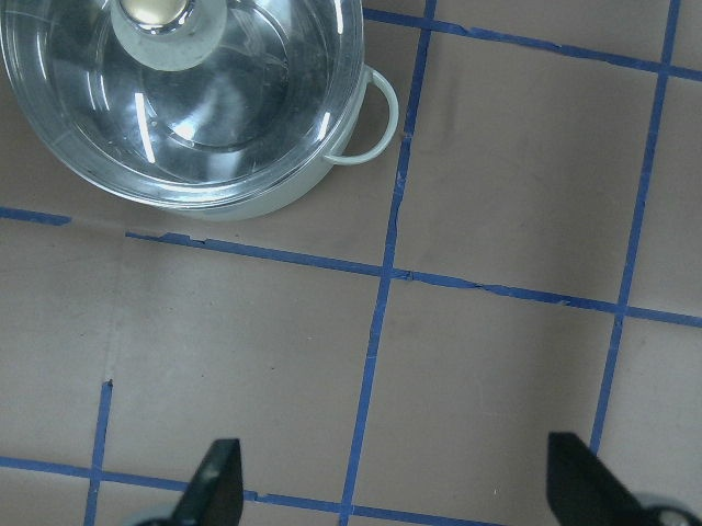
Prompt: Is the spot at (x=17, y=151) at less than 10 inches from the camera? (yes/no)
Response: No.

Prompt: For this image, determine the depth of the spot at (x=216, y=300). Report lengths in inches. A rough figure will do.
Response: Around 19 inches.

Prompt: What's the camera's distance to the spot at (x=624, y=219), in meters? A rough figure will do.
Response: Around 0.50 meters.

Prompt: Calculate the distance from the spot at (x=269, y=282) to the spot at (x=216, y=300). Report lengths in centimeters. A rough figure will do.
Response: Around 5 centimeters.

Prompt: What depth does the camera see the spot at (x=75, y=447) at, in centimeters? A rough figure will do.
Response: Around 49 centimeters.

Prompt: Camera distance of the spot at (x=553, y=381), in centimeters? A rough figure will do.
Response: Around 50 centimeters.

